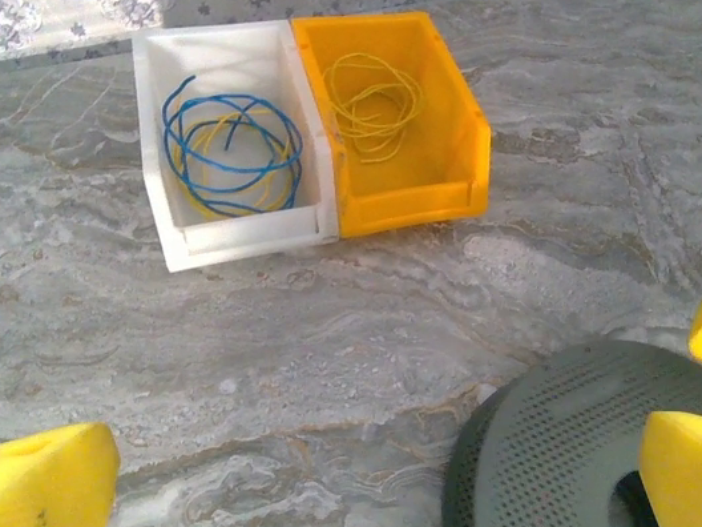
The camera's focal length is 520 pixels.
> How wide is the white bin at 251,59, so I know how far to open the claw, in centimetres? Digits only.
12.1
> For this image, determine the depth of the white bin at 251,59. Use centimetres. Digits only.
43.2
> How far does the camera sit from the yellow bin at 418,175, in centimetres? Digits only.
45.4
